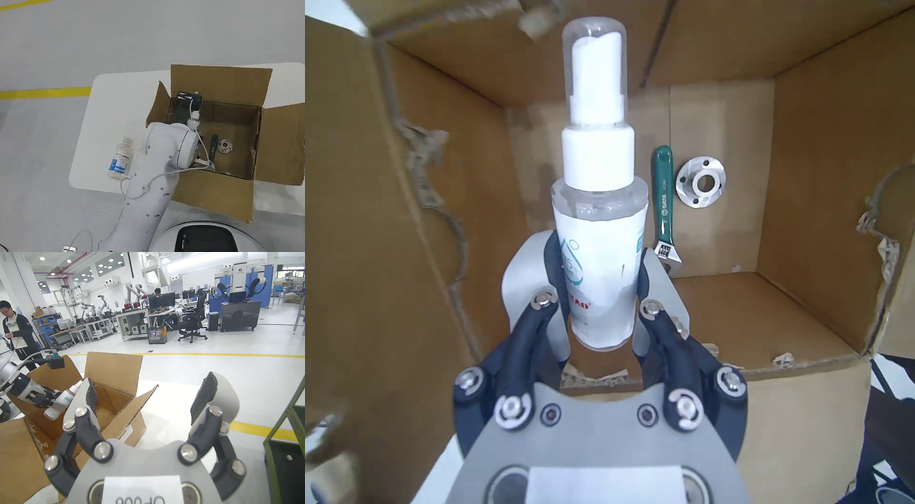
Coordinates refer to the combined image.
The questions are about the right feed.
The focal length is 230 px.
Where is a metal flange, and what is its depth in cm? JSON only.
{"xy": [700, 183], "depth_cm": 25.9}
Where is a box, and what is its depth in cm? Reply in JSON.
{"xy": [820, 158], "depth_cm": 18.1}
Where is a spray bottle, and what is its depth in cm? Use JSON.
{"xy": [596, 229], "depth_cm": 8.7}
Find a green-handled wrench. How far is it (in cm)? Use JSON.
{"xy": [663, 202], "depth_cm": 26.7}
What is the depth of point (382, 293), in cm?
10.9
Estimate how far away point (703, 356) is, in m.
0.079
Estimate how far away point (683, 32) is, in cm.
13.4
